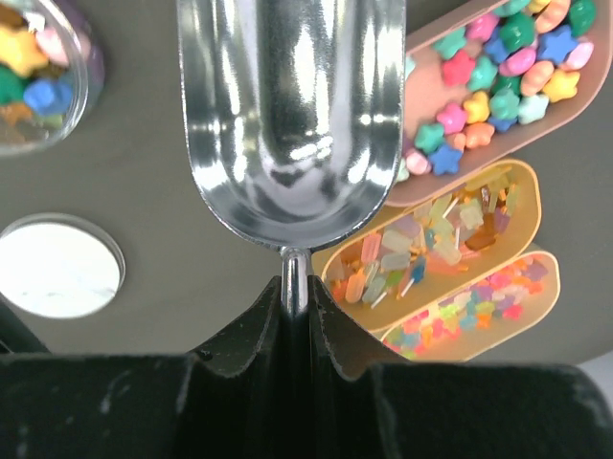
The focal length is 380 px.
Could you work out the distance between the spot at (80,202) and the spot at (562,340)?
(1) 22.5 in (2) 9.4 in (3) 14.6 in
1

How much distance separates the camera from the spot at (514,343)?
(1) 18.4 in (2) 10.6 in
1

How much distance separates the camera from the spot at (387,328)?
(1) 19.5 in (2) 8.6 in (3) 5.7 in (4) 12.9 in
4

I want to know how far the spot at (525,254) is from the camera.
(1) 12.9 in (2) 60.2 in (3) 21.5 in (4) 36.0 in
1

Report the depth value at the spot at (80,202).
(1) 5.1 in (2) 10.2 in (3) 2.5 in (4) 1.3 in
2

